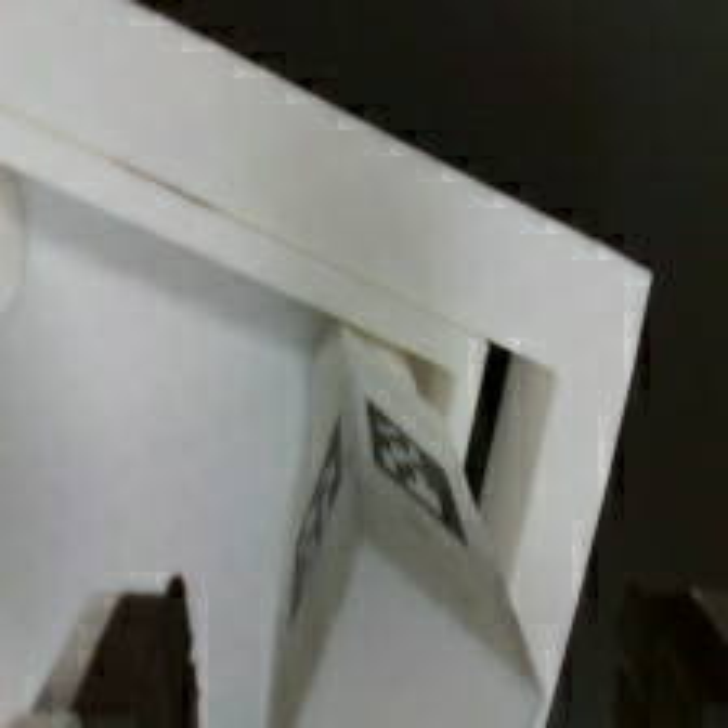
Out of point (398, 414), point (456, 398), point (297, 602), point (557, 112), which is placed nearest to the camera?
point (297, 602)

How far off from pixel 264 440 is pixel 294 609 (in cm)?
7.2

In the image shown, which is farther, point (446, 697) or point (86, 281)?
point (86, 281)

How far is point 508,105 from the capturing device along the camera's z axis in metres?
0.151

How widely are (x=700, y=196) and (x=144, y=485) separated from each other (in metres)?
0.179

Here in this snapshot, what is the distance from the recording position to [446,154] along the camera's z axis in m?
0.151

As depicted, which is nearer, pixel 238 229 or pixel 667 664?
pixel 667 664

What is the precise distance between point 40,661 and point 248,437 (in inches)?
3.16

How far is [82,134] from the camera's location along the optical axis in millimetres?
115

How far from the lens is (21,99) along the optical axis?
0.370 feet

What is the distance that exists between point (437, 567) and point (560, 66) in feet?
0.357

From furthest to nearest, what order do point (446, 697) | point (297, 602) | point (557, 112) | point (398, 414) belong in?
point (557, 112), point (398, 414), point (297, 602), point (446, 697)

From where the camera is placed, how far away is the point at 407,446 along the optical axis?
0.103 metres

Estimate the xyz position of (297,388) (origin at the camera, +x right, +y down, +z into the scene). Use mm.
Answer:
(-22, 5, 159)

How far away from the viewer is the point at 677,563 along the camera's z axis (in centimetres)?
18.0

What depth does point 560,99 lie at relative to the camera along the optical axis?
0.152 metres

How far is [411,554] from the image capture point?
0.241 feet

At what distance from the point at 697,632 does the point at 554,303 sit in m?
0.063

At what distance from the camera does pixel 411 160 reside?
12.1 centimetres

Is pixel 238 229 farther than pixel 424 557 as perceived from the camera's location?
Yes

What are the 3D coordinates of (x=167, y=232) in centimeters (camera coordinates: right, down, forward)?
(-4.7, -1.7, 12.1)

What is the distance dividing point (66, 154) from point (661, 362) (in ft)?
0.566

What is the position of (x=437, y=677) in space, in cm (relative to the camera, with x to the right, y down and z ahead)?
(0.9, 2.4, 7.0)
